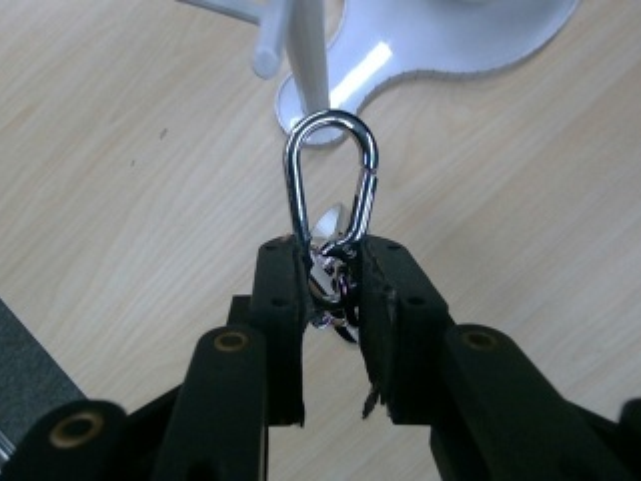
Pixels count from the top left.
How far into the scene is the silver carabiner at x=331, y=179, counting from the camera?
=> approximately 32.3 cm
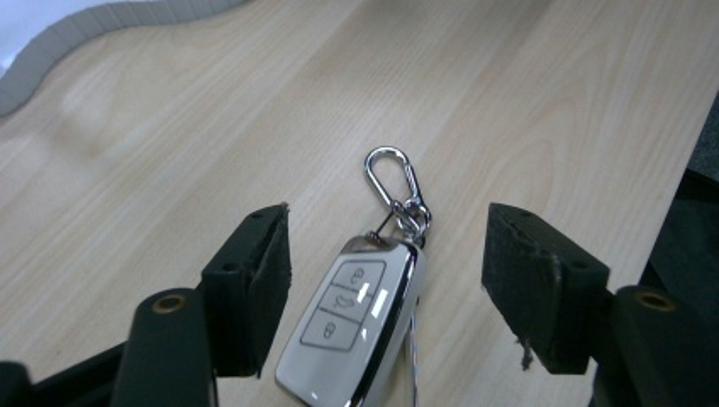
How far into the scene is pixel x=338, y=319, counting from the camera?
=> approximately 13.3 cm
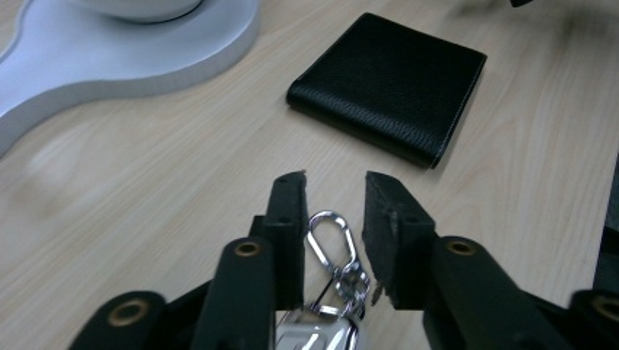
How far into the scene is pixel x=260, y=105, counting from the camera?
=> approximately 20.3 cm
